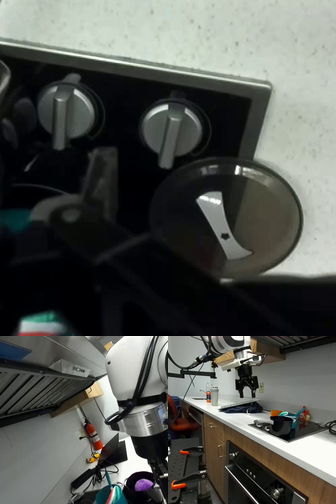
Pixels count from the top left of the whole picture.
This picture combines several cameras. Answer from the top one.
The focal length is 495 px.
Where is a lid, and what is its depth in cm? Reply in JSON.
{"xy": [242, 216], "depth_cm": 35.8}
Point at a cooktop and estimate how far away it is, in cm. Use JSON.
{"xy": [124, 94], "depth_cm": 33.7}
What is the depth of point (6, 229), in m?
0.110
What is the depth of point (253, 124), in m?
0.338
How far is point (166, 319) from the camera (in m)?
0.081
